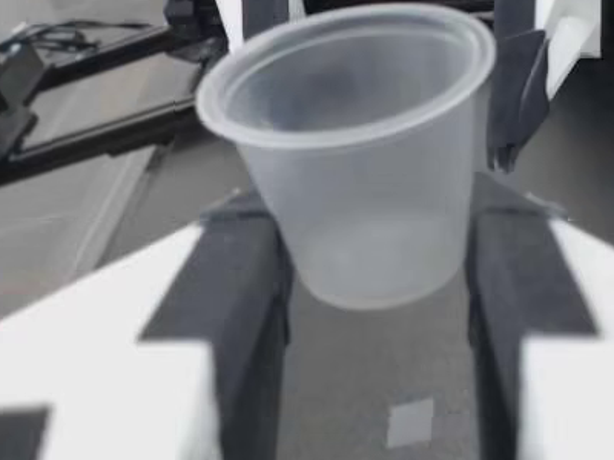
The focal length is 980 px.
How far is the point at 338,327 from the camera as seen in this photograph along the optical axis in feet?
1.480

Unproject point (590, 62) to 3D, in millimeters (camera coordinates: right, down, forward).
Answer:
(163, -97, 553)

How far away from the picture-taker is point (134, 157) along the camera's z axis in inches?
29.82

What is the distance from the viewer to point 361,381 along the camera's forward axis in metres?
0.415

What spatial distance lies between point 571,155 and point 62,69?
59.4cm

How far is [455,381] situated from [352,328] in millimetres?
68

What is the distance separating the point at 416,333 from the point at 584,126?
159 mm

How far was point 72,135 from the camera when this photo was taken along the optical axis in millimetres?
782

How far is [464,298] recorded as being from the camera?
1.412 feet

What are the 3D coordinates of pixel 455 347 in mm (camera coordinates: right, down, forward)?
(62, 49, 408)

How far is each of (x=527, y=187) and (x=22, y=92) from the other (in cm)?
54.3

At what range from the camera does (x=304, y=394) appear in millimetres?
423

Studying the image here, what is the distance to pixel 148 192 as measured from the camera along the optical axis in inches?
25.99

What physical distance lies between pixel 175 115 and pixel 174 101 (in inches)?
0.64

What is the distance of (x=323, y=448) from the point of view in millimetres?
393

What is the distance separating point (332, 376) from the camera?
0.425 m

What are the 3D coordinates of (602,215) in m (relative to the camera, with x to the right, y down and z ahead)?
(0.134, -0.007, 0.437)
